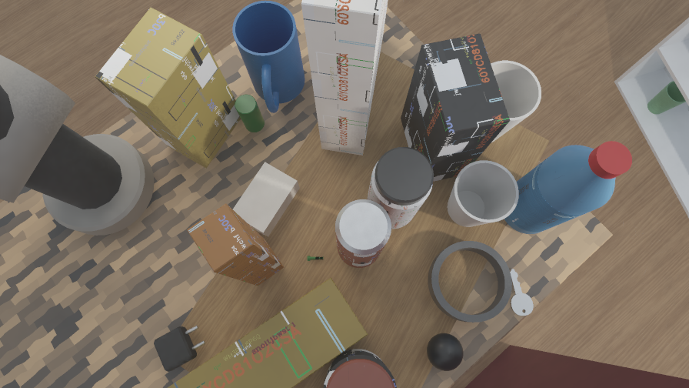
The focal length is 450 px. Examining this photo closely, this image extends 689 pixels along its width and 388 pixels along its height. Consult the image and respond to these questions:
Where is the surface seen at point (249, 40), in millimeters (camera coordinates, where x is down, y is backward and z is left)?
(-188, -546, 116)

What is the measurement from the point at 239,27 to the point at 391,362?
0.42 metres

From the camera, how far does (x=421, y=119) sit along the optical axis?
487mm

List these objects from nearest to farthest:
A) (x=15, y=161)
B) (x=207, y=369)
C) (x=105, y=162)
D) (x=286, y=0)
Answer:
(x=15, y=161) → (x=207, y=369) → (x=105, y=162) → (x=286, y=0)

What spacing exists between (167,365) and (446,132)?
387mm

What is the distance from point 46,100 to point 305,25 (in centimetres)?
22.7

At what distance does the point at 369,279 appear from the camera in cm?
53.5

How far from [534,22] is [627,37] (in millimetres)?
337

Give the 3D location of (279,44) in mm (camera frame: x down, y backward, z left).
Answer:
(-194, -579, 84)

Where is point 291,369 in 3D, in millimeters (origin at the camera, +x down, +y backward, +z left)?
(173, -439, 53)

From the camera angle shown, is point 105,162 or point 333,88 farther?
point 105,162

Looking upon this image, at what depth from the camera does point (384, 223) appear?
1.365 ft

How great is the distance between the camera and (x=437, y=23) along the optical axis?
5.362 ft

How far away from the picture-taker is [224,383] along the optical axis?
1.429 ft

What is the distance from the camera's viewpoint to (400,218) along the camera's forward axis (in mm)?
483

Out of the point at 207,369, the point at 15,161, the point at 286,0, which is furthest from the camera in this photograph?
the point at 286,0

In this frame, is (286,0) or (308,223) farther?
(286,0)

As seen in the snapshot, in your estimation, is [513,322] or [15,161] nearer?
[15,161]

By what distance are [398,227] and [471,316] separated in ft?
0.42

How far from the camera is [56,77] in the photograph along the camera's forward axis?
62.15 inches

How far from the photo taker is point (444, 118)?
1.336 feet

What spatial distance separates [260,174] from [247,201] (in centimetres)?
3.6

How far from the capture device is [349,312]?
45.3 cm
